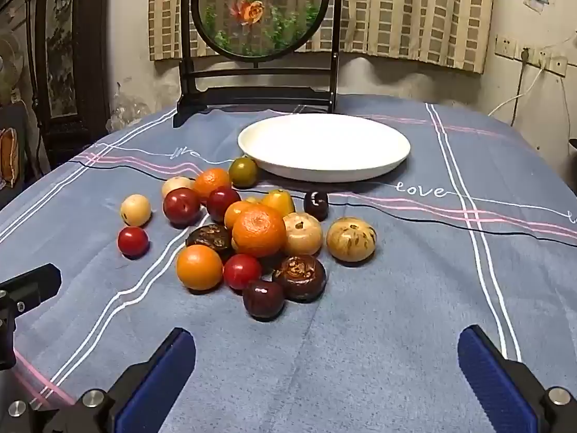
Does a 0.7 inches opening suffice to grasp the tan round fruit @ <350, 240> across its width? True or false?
false

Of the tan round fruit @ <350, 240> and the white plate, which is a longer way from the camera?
white plate

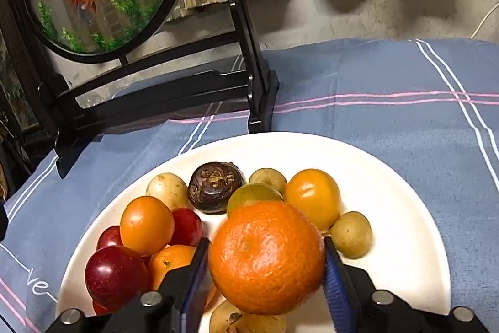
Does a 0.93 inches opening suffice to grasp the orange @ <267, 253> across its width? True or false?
false

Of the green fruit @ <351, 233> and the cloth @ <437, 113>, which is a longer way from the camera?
cloth

